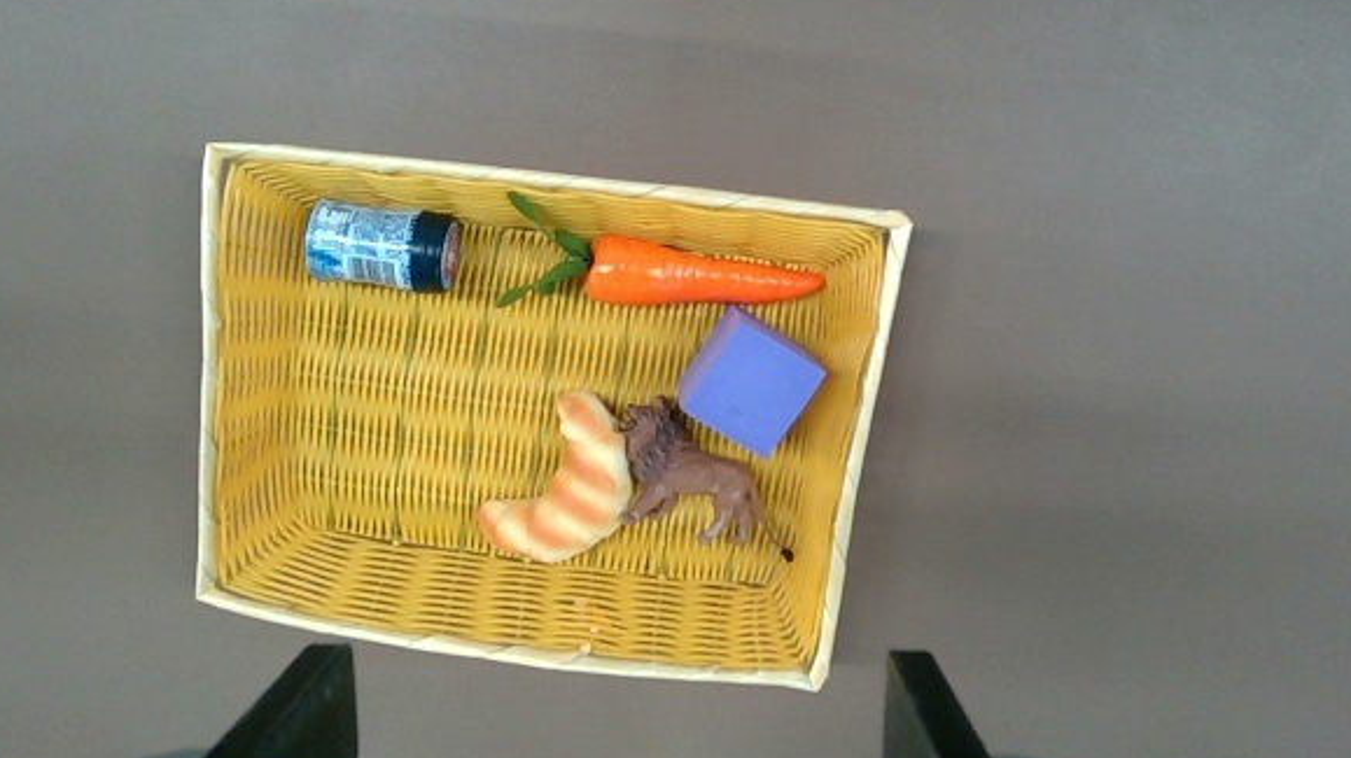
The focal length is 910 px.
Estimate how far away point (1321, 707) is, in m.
0.608
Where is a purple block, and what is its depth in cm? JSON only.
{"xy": [747, 385], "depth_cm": 51.8}
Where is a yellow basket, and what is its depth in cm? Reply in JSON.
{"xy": [369, 413], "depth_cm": 58.1}
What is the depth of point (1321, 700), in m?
0.608
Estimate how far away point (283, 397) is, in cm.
57.4
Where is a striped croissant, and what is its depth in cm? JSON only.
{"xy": [551, 525], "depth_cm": 56.1}
